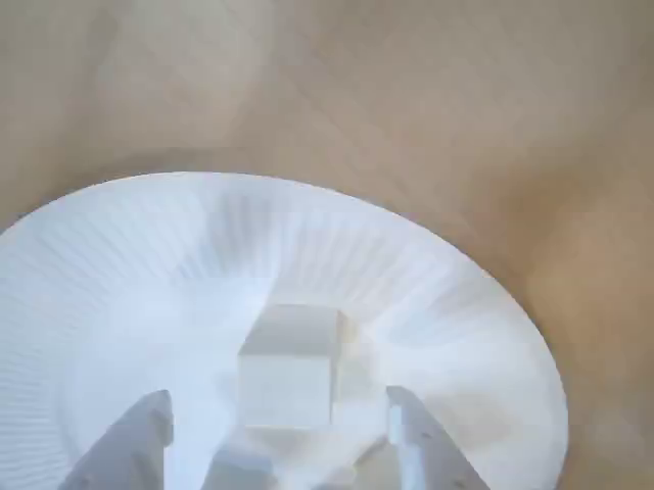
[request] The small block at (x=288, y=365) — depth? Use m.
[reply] Approx. 0.121 meters.
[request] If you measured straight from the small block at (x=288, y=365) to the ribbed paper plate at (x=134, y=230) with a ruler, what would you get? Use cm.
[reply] Approx. 5.0 centimeters.
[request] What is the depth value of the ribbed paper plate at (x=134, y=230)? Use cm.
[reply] Approx. 12.6 centimeters.
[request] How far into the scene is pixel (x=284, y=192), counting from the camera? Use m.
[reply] Approx. 0.122 meters.
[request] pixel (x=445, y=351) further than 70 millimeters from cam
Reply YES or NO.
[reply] YES.
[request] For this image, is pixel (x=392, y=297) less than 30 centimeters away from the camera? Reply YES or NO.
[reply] YES.
